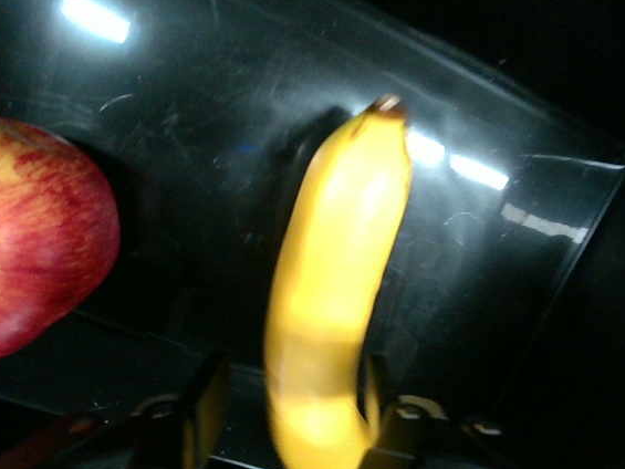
Operator: Can you tell how far the apple at (27,238) is from the camera?
Robot: Roughly 117 millimeters.
Operator: Would you say the spot at (367,452) sits under 200 millimeters away from the camera?
Robot: yes
Operator: How much deeper does the spot at (574,214) sit in the image than the banana at (336,281)?
Robot: By about 58 millimeters.
Operator: How far is the spot at (574,214) away from the spot at (367,452)?
Robot: About 167 millimeters, straight-line.
Operator: Estimate the camera's range to the spot at (178,168).
Robot: Approximately 178 millimeters.
Operator: Based on this photo, what's the distance between the spot at (604,358) and the apple at (27,238)?
Robot: About 222 millimeters.
Operator: the depth at the spot at (379,44)?
Robot: Roughly 175 millimeters.
